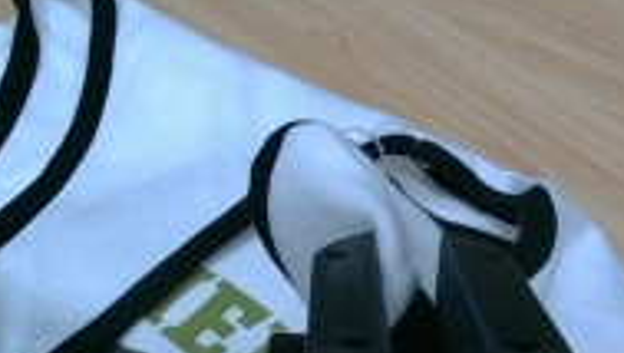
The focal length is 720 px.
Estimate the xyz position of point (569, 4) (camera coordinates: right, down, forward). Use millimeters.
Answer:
(114, -75, 319)

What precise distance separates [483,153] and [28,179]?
0.496 feet

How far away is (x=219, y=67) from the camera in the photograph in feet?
0.831

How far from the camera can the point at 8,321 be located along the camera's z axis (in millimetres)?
180

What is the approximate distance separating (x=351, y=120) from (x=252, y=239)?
2.17 inches

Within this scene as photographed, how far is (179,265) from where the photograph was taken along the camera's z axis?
208 mm

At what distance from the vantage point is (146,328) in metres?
0.195

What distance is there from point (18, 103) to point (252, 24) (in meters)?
0.099

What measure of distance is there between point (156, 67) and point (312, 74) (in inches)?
2.32

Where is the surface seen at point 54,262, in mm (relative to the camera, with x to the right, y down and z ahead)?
(-72, 24, 203)

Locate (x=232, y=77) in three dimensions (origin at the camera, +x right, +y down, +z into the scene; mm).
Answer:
(-27, -33, 251)

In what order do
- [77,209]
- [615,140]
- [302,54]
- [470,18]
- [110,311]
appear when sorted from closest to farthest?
[110,311]
[77,209]
[615,140]
[302,54]
[470,18]

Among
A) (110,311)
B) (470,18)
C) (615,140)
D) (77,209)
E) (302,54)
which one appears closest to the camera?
(110,311)

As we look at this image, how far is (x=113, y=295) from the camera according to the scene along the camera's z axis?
0.656 feet

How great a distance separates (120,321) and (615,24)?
24.1 centimetres

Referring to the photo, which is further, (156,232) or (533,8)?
(533,8)

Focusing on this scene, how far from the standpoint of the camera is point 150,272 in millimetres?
206

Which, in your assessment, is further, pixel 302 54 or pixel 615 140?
pixel 302 54

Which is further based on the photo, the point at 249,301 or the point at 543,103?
the point at 543,103

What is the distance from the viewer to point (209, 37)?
0.958ft

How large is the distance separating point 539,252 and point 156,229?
113mm

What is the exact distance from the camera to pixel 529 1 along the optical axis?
319 millimetres

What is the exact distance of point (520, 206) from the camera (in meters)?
0.220
